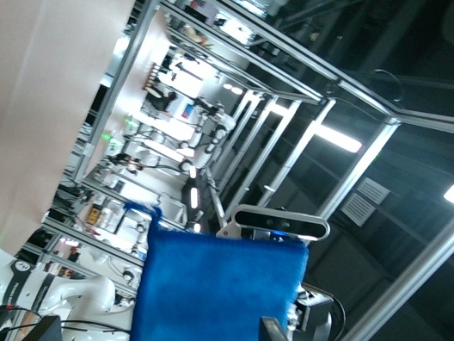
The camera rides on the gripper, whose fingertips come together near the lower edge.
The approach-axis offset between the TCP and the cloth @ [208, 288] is 6.2 cm.
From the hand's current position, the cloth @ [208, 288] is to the right.
